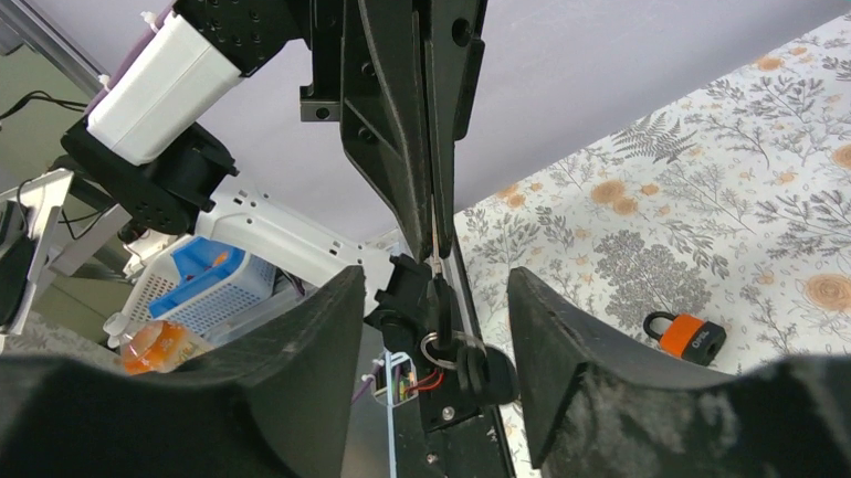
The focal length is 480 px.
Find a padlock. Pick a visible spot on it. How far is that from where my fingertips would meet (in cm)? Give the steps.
Where the fingertips would meet: at (436, 277), depth ~ 14.9 cm
Padlock: at (693, 339), depth ~ 43.9 cm
Forward = object depth - fingertip depth = 43.9 - 14.9 = 29.0 cm
Right of the fingertips ~ 23.6 cm
Down from the fingertips ~ 9.4 cm
Total distance = sqrt(forward**2 + right**2 + down**2) = sqrt(29.0**2 + 23.6**2 + 9.4**2) = 38.6 cm
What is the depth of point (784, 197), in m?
0.519
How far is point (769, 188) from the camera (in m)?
0.535
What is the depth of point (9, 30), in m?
0.587
